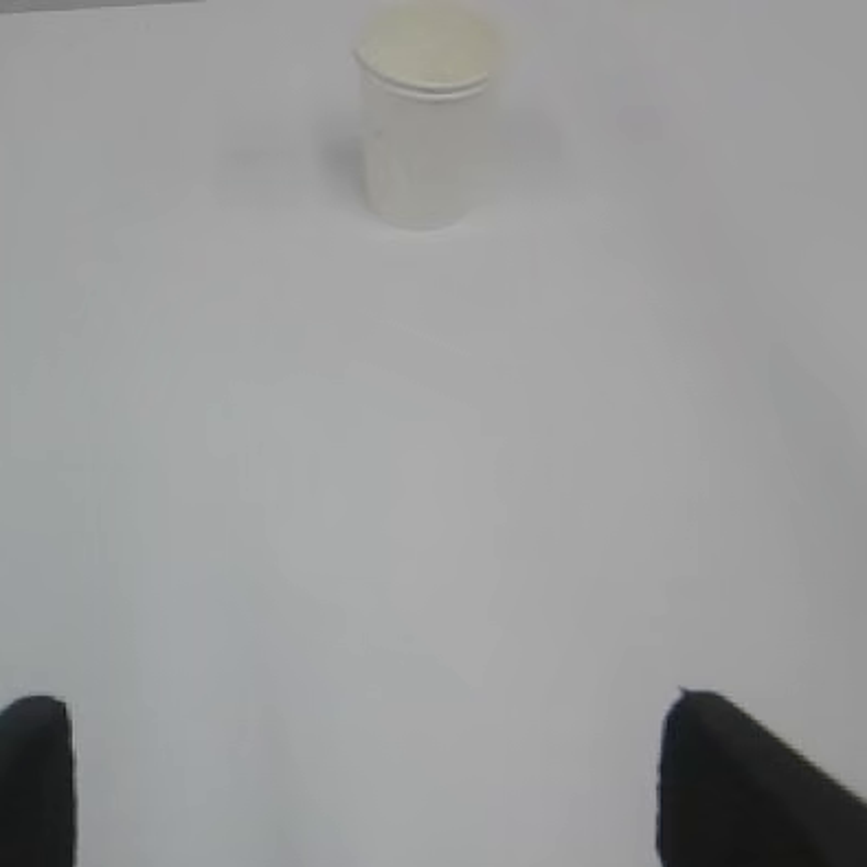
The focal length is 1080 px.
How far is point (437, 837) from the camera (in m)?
0.36
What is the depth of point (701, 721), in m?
0.11
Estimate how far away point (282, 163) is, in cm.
58.5
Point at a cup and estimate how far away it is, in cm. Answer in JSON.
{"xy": [426, 55], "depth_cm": 52.3}
